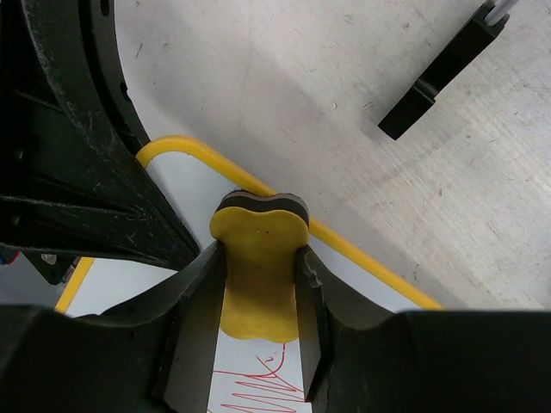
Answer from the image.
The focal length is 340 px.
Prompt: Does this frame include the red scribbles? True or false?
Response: True.

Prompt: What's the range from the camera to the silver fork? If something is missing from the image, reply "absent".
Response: absent

